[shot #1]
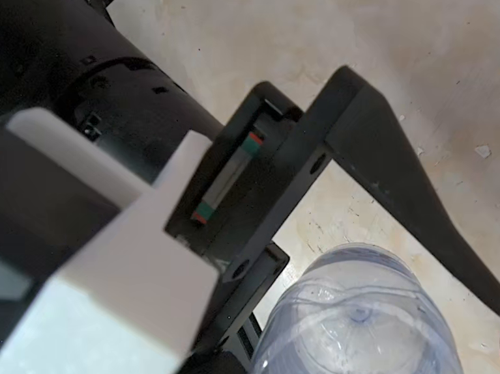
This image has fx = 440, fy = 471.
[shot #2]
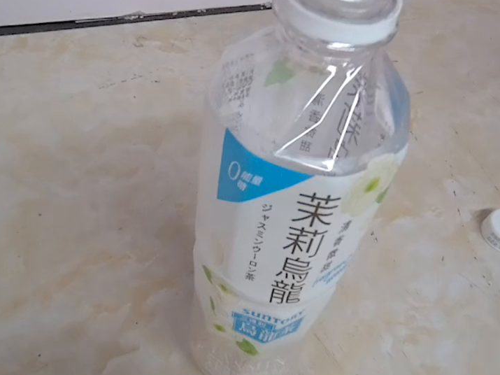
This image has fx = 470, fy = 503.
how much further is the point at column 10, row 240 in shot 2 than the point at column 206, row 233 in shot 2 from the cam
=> 12.2 centimeters
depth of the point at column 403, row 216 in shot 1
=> 12.1 centimeters
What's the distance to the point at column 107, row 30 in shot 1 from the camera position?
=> 18.0 centimeters
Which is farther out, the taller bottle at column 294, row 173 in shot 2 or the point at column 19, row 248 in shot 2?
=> the point at column 19, row 248 in shot 2
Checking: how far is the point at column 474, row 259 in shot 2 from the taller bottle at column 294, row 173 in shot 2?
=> 25.3 centimeters
